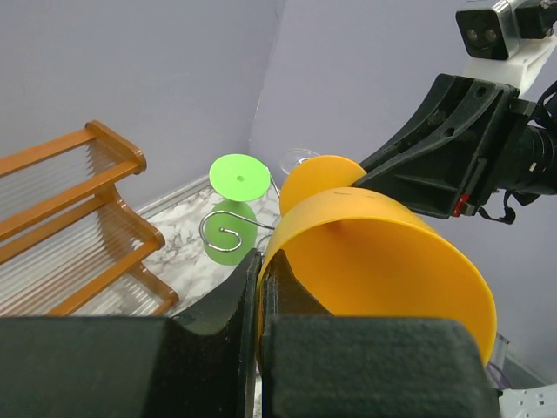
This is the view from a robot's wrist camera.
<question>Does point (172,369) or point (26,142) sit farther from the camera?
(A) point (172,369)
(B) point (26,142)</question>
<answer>(B) point (26,142)</answer>
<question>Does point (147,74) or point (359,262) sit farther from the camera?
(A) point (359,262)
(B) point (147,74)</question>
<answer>(B) point (147,74)</answer>
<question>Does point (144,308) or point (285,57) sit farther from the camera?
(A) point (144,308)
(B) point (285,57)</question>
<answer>(B) point (285,57)</answer>
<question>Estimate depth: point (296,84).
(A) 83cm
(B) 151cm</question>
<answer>(A) 83cm</answer>
